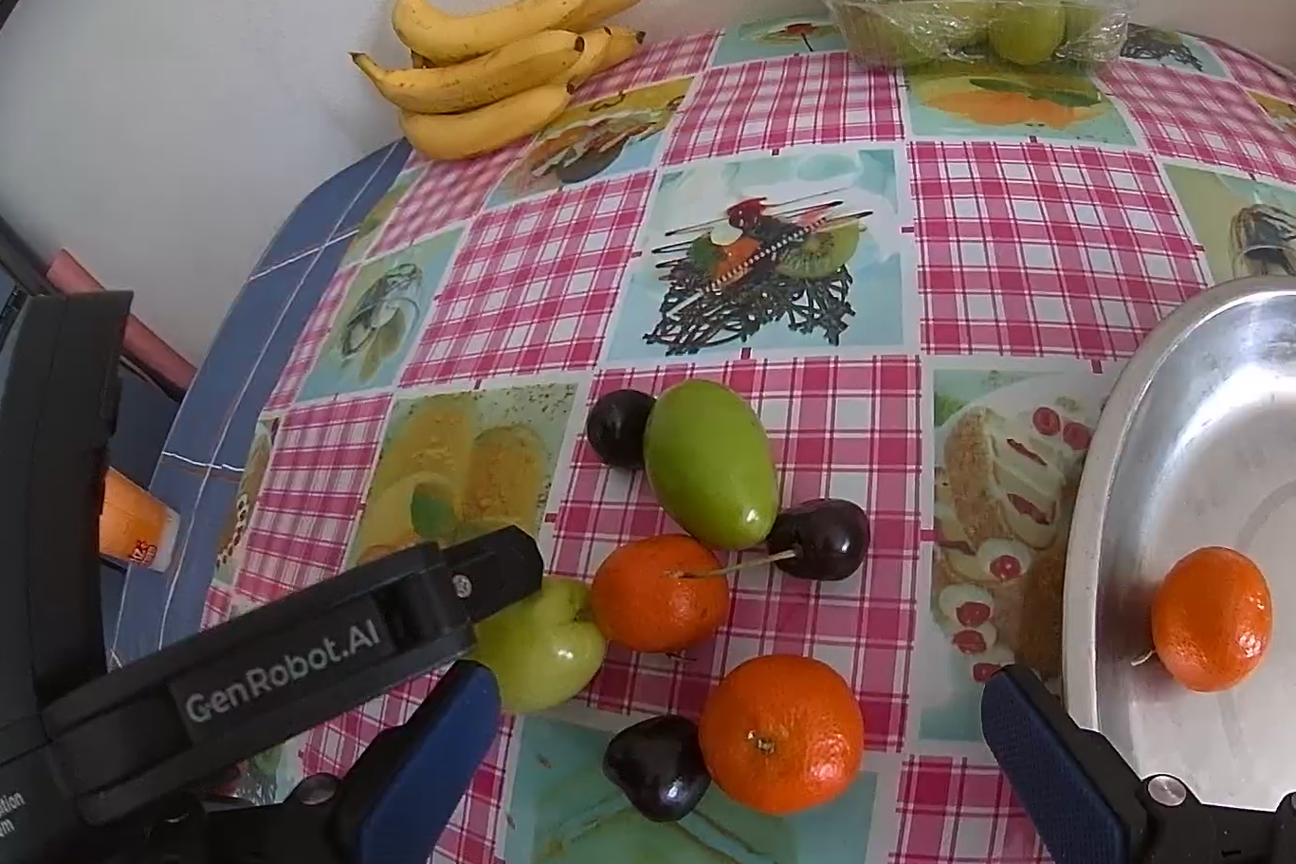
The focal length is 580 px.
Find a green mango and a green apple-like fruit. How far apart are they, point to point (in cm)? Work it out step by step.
Green mango: at (711, 463), depth ≈ 15.2 cm
Green apple-like fruit: at (540, 646), depth ≈ 14.6 cm
Gap across the image ≈ 6.7 cm
Depth gap = 15.2 − 14.6 = 0.6 cm
Total distance = √(gap across the image² + depth gap²) = √(6.7² + 0.6²) = 6.7 cm
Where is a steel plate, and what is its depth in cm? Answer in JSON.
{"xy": [1199, 357], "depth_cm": 13.0}
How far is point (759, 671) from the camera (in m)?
0.132
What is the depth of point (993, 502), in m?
0.159
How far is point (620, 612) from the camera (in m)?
0.145
